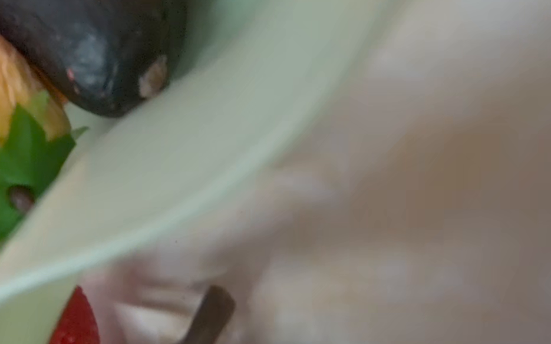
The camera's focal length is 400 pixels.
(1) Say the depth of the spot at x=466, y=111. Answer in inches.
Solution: Its depth is about 2.8 inches.
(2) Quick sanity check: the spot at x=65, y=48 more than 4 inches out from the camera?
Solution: No
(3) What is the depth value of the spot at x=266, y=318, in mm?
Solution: That's 94 millimetres.
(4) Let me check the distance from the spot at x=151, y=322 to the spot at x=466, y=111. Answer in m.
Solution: It comes to 0.097 metres.
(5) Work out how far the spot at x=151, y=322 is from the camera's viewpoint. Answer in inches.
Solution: 4.7 inches from the camera.
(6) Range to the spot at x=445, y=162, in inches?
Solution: It's roughly 2.9 inches from the lens.
